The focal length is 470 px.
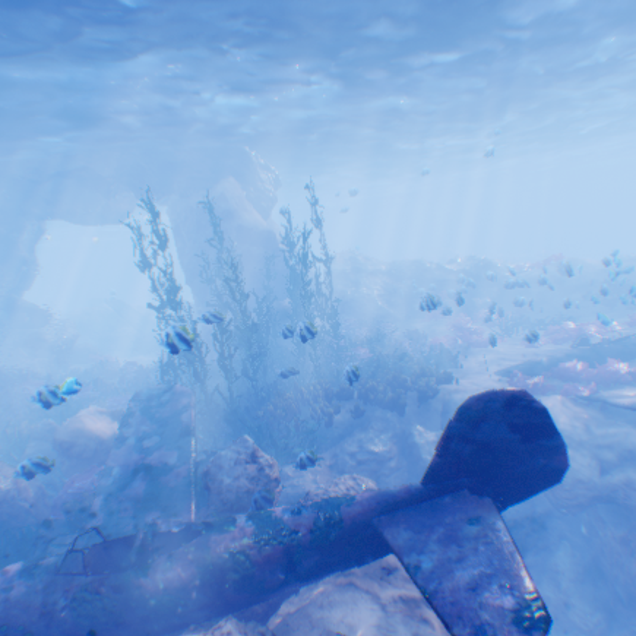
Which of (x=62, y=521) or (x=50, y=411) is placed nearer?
(x=62, y=521)

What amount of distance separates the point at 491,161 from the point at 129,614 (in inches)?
2102

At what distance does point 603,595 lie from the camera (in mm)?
13142

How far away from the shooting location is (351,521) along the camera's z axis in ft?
22.0

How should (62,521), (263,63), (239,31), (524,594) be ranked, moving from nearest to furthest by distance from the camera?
(524,594) < (62,521) < (239,31) < (263,63)

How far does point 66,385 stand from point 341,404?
29.6ft

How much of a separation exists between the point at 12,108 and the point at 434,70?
17.4 m

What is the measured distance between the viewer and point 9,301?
2876 cm

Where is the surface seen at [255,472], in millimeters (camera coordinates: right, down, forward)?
(-1218, 2971, 8850)

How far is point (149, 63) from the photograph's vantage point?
1586 cm

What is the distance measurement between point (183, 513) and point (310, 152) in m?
29.2

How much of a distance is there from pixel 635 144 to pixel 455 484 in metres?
59.7

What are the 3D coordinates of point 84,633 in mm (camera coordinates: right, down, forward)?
(-3502, 4719, 6762)

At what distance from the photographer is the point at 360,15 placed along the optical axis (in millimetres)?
14698

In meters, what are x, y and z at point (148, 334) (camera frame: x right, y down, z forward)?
(-14.39, 1.39, 38.92)

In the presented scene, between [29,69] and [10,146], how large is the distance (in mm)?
9718

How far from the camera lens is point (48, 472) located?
580 inches

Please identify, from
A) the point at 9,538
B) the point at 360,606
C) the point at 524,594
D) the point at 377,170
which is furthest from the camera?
the point at 377,170

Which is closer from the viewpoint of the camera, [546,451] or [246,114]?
[546,451]

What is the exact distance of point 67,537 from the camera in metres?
10.6

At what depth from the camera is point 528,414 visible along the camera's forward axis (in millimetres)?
6574

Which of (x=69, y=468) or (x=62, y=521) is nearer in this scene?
(x=62, y=521)

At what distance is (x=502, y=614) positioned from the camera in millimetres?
4670
